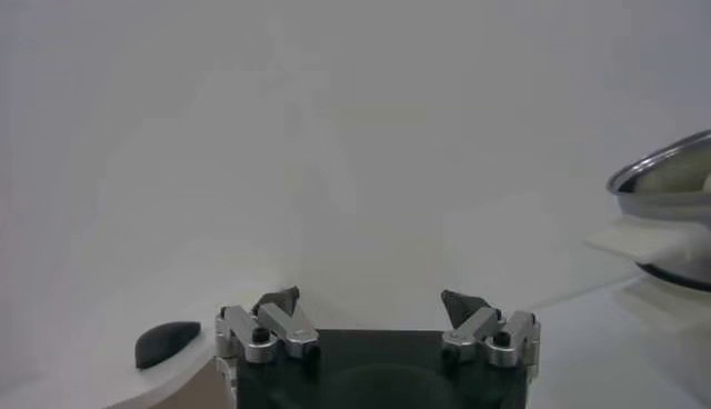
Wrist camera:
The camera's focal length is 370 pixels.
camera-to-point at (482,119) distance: 601 mm
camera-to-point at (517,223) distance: 617 mm
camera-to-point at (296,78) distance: 630 mm
